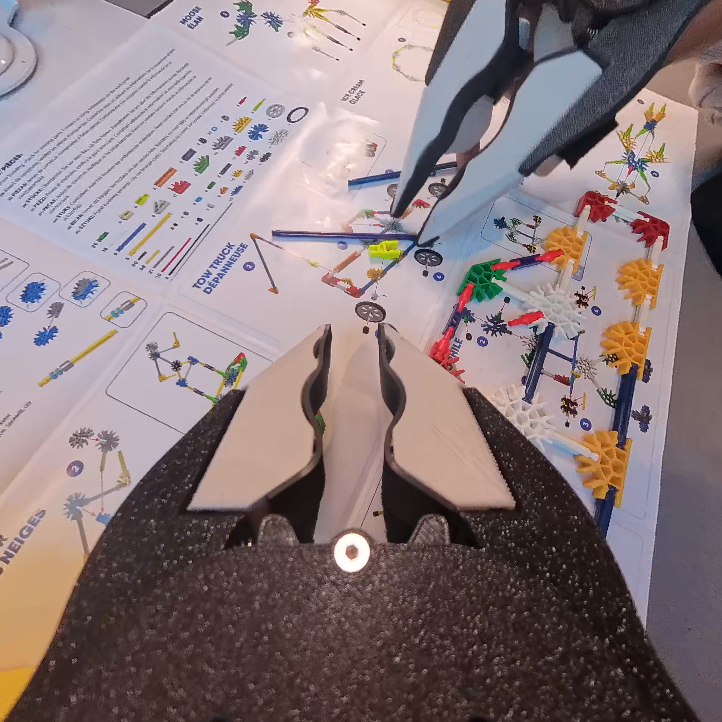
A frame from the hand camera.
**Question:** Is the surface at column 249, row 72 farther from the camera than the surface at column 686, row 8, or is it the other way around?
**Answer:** the surface at column 249, row 72

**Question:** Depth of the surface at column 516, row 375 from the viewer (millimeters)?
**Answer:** 177 mm

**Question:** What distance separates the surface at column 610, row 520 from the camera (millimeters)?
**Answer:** 155 mm

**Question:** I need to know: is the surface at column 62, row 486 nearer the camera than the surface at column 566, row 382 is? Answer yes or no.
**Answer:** yes

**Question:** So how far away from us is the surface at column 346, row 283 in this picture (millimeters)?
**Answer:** 185 mm

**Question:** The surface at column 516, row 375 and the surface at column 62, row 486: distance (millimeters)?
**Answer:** 234 mm

